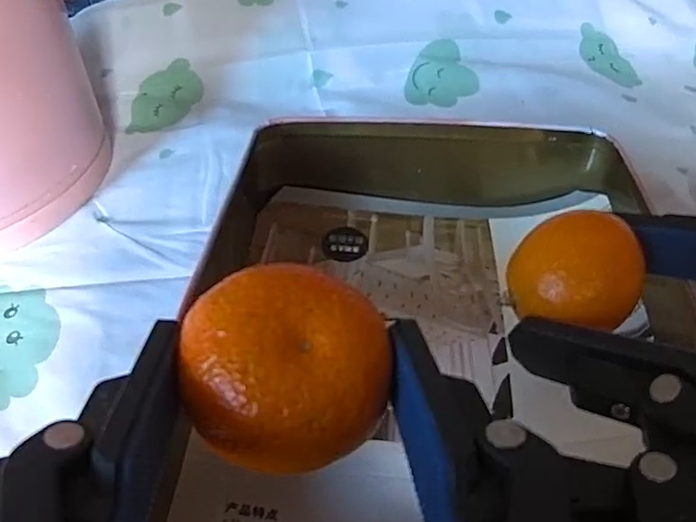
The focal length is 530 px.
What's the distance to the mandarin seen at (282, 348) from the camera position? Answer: About 9.8 cm
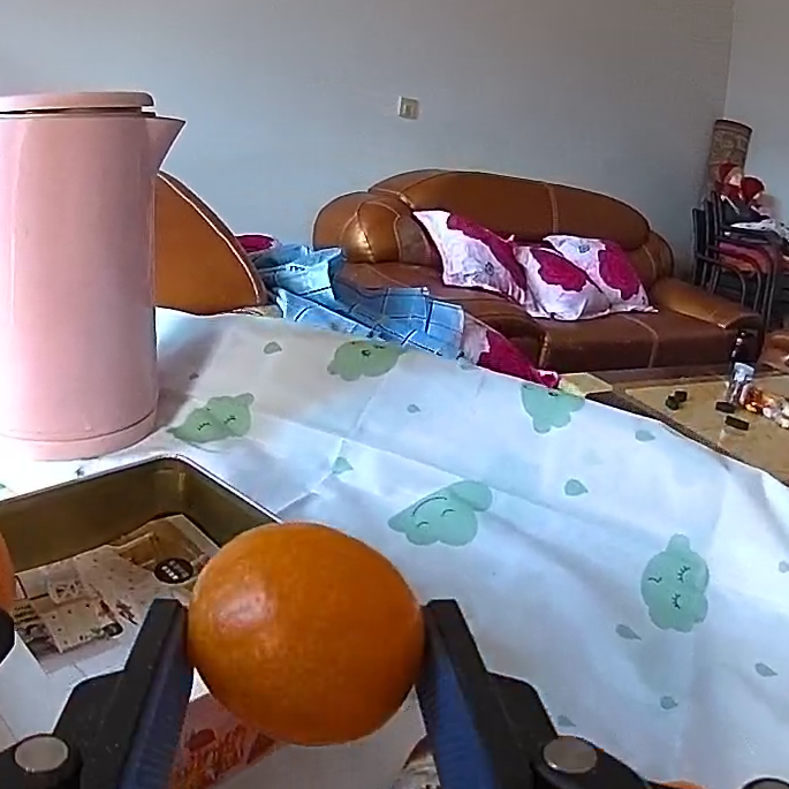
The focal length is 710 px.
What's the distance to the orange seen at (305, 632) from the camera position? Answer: About 10.0 cm
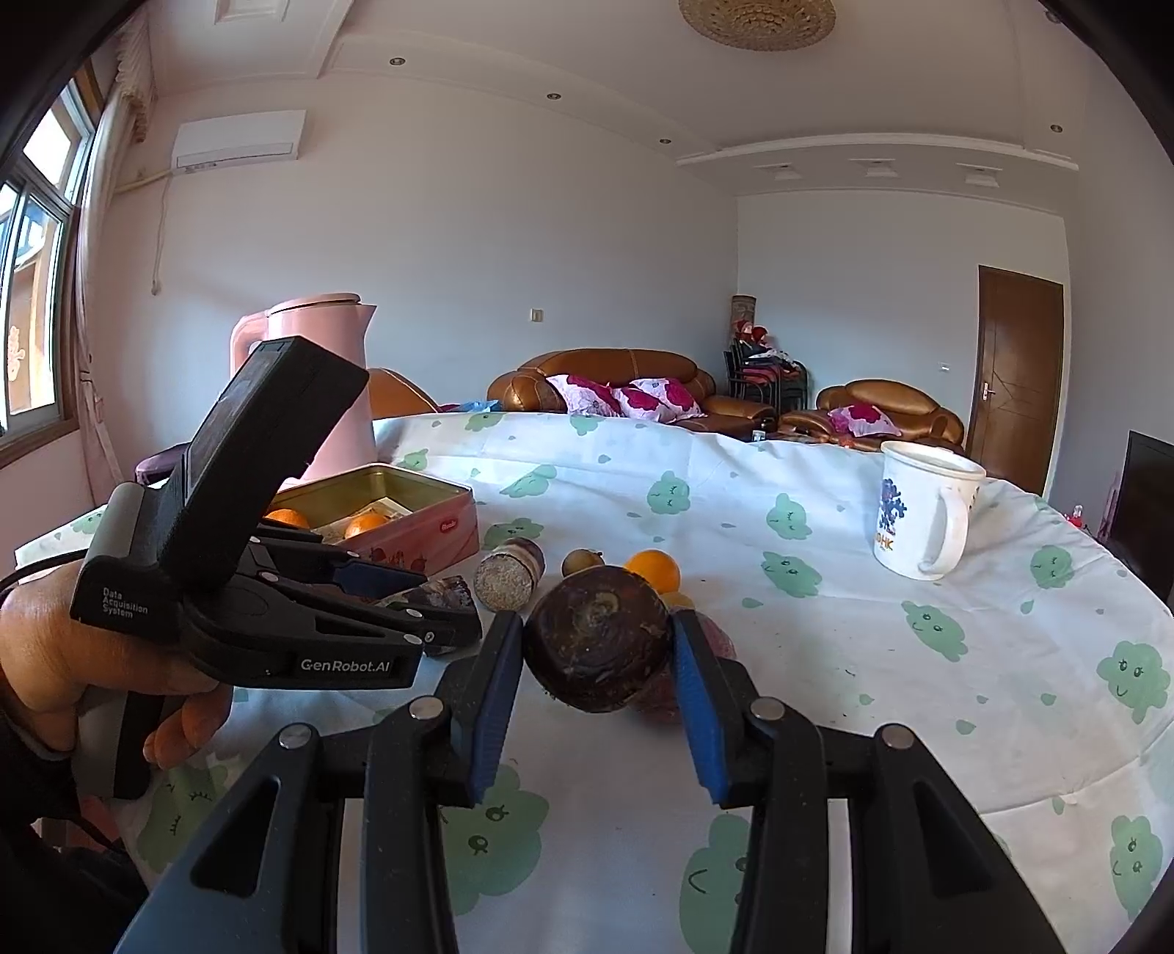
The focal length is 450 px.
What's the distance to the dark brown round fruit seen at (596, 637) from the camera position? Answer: About 10.8 cm
